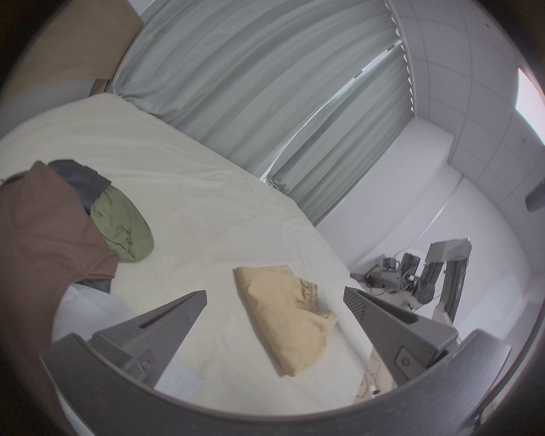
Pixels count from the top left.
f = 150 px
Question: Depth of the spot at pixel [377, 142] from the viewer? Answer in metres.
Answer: 1.64 m

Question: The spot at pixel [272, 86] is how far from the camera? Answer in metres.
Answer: 0.85 m

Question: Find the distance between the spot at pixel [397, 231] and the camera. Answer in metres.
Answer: 1.90 m

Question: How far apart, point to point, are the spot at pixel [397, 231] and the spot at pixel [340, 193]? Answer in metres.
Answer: 1.15 m

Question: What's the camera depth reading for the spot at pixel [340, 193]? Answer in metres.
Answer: 2.05 m

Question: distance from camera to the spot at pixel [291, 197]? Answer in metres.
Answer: 1.83 m

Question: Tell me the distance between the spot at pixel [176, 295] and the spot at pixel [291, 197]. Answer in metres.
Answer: 1.73 m

